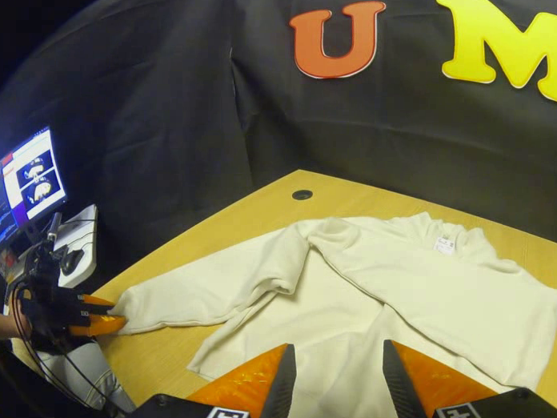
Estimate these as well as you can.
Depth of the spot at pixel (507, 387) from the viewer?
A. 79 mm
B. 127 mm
B.
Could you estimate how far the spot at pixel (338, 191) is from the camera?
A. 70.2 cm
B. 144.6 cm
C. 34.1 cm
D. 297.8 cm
A.
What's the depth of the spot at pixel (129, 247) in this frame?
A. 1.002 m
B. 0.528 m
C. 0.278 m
A.
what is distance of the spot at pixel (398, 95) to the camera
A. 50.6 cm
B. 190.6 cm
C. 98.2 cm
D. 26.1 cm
A.
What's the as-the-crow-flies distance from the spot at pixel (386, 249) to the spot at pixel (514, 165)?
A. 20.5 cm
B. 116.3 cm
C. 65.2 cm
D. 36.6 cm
D.
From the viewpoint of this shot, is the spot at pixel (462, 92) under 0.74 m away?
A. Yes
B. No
A.
